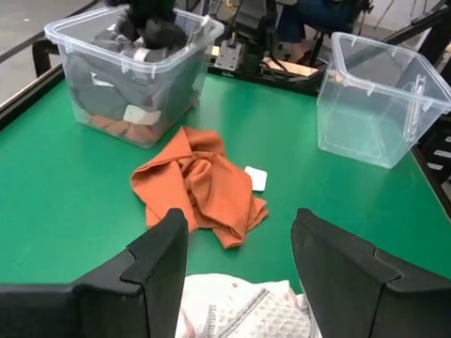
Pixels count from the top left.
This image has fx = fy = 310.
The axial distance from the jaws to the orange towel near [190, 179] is 27.7 cm.
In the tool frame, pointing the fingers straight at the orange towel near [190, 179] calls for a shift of 3.8 cm to the left and 9.1 cm down.
